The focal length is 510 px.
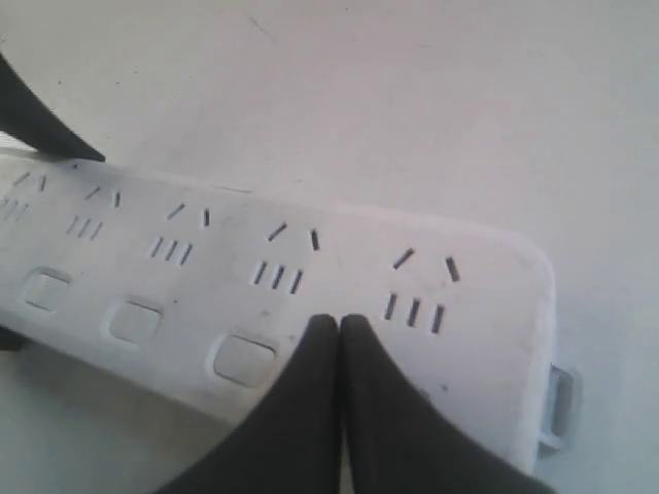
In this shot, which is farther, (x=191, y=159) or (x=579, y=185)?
(x=191, y=159)

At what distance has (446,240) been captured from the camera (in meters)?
0.128

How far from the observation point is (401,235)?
132 millimetres

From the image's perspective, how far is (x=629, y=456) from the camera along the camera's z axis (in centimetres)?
12.7

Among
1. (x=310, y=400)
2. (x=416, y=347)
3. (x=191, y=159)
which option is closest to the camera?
(x=310, y=400)

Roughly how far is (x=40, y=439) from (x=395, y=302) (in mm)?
146

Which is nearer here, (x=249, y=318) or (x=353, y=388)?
(x=353, y=388)

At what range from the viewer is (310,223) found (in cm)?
14.1

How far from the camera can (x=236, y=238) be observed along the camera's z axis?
14.6cm

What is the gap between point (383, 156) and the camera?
0.200 meters

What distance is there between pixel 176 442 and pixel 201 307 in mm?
59

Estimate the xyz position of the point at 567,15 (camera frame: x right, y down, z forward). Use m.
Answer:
(0.098, -0.085, 0.211)

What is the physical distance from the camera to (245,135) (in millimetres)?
230

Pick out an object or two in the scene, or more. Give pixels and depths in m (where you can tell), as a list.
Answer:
- power strip (310,269): 0.134 m
- small bracket (559,396)

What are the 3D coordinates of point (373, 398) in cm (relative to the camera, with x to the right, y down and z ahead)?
(0.7, 2.9, 8.4)

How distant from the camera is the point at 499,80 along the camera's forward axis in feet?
0.669

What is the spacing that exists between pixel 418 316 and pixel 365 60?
5.76 inches

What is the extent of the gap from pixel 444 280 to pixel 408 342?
0.018 meters
